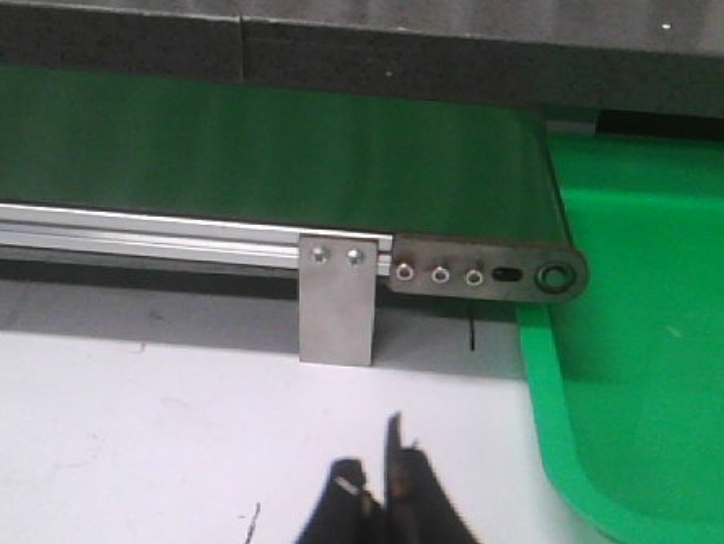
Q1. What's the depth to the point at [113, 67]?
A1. 0.501 m.

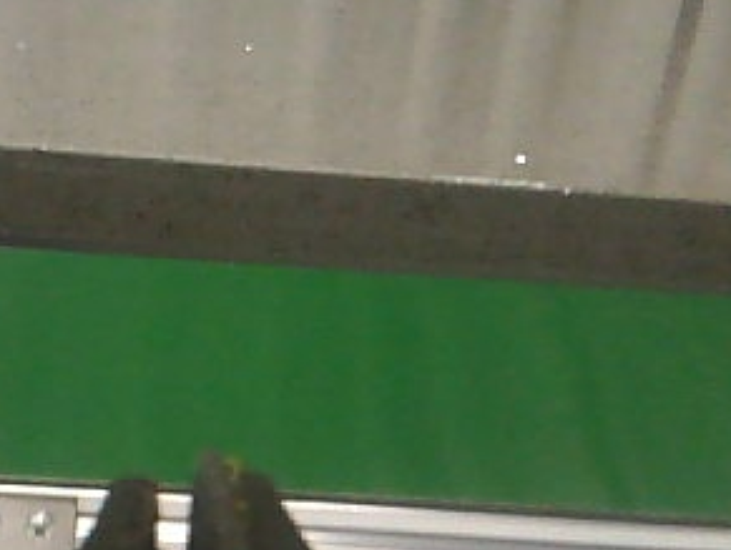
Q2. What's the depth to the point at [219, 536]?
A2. 0.105 m.

